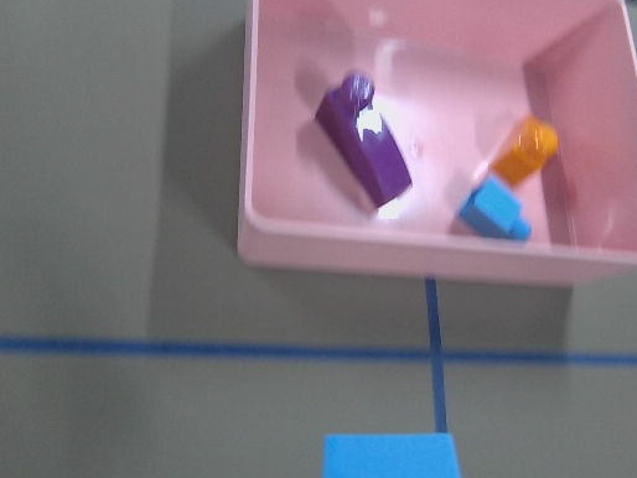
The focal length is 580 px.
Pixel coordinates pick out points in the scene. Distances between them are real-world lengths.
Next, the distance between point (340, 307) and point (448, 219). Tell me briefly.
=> Going straight from point (340, 307) to point (448, 219) covers 0.126 m.
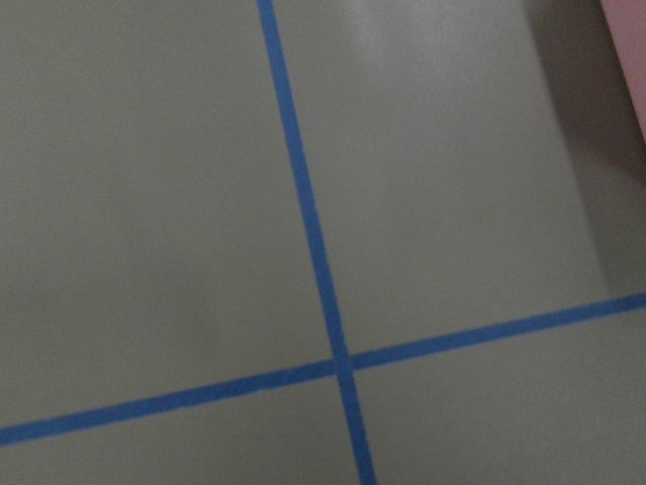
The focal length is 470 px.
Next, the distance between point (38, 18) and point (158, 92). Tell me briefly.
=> Going straight from point (38, 18) to point (158, 92) covers 0.090 m.
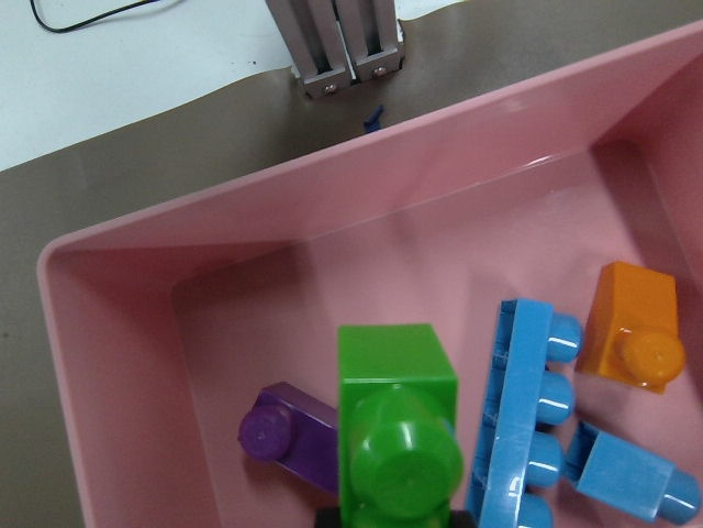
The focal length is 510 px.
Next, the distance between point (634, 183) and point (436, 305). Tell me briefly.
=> Going straight from point (634, 183) to point (436, 305) covers 0.136 m.
